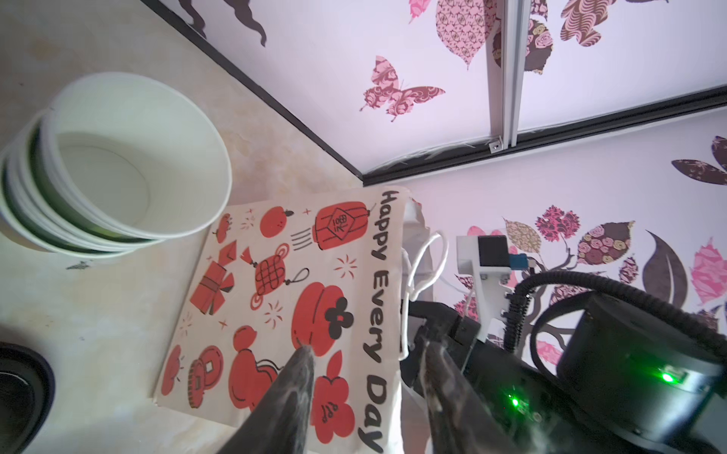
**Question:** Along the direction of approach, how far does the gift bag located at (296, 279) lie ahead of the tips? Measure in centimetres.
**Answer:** 11.2

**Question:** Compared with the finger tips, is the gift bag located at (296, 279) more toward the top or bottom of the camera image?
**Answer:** top

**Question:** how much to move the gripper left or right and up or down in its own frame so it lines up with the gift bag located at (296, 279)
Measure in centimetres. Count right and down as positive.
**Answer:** -5.9, 5.6

